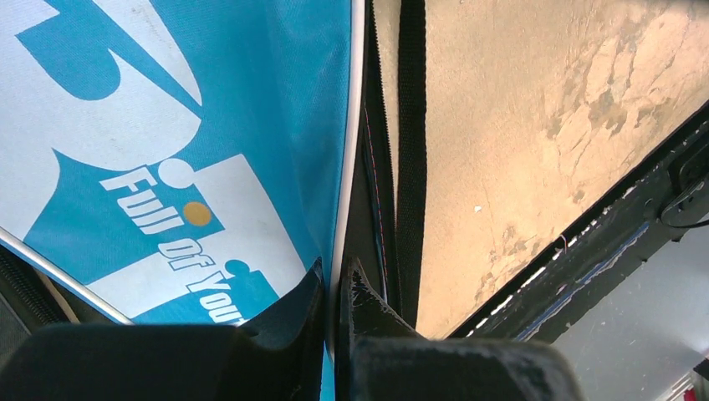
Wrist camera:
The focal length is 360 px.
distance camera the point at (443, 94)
0.214m
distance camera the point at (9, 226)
0.161m
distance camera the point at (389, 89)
0.200m
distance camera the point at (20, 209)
0.160m
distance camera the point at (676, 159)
0.328m
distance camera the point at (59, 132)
0.153m
